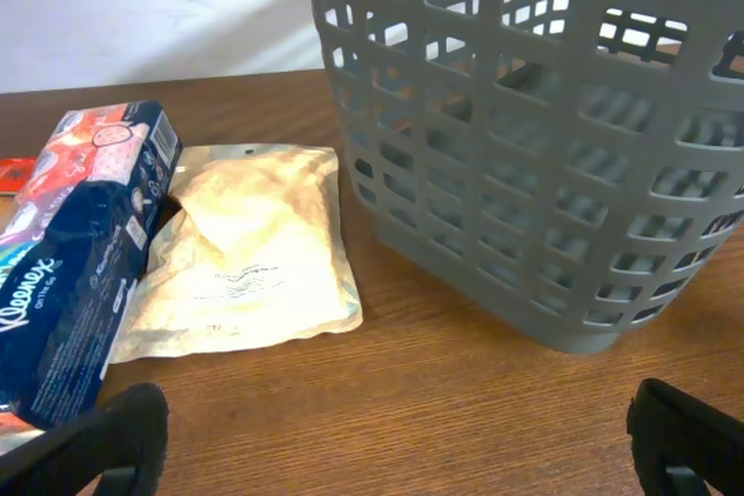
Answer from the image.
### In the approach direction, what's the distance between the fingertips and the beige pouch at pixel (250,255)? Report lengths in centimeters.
20.3 centimeters

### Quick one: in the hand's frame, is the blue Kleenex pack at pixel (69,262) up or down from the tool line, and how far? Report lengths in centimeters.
down by 4.0 centimeters

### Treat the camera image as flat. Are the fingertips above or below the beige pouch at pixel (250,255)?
below

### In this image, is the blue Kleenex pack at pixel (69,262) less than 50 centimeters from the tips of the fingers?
yes

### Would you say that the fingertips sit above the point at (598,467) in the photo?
yes

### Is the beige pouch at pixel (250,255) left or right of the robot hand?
left

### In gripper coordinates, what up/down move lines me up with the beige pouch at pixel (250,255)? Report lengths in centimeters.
down by 6.7 centimeters

